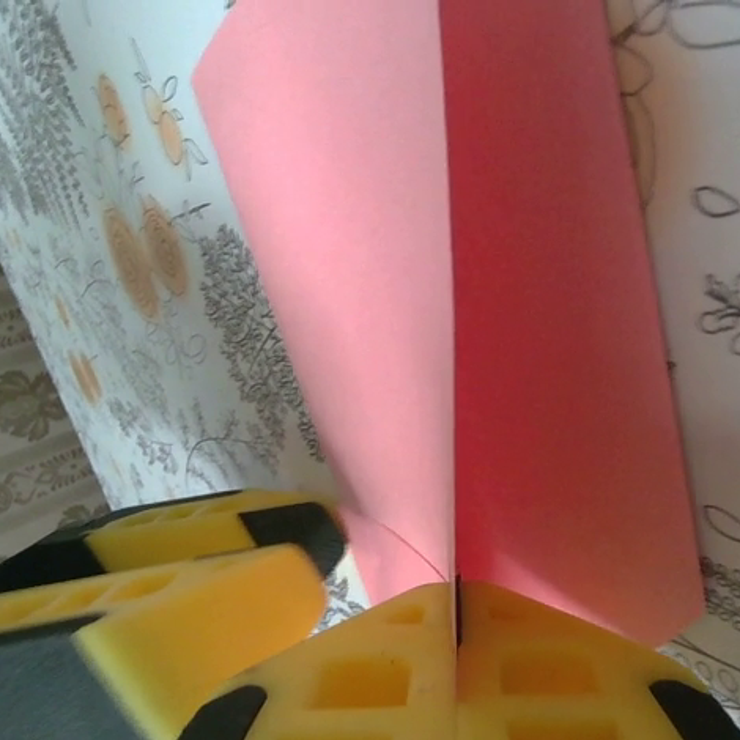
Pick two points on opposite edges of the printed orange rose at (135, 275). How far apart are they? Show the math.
Physical size ≈ 3.9 cm
Endpoints: (113, 208), (150, 319)
Apparent size = sqrt((150 - 113)^2 + (319 - 208)^2) = 117 px
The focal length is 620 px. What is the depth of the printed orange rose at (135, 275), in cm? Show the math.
Distance = focal length * physical size / apparent size = 620 * 3.9 / 117 = 20.7 cm
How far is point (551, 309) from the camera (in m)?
0.072
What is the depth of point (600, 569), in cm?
8.4
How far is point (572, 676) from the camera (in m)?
0.070
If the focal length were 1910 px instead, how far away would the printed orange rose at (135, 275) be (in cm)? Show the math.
Distance = focal length * physical size / apparent size = 1910 * 3.9 / 117 = 63.7 cm
